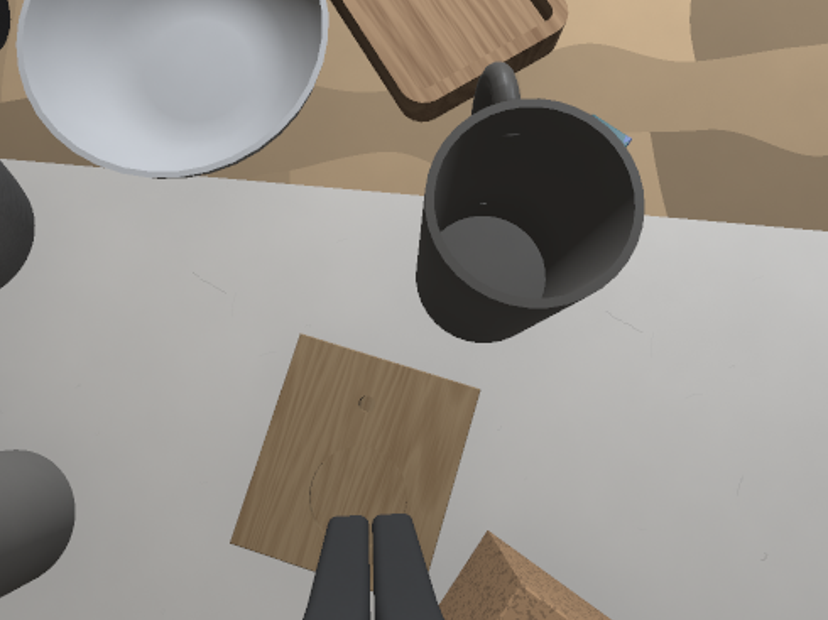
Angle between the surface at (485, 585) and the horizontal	90°
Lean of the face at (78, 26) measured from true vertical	44°
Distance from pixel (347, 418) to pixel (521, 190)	5.1 in
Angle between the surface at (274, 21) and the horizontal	31°
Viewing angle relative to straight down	9°
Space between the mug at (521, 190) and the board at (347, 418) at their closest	0.9 in
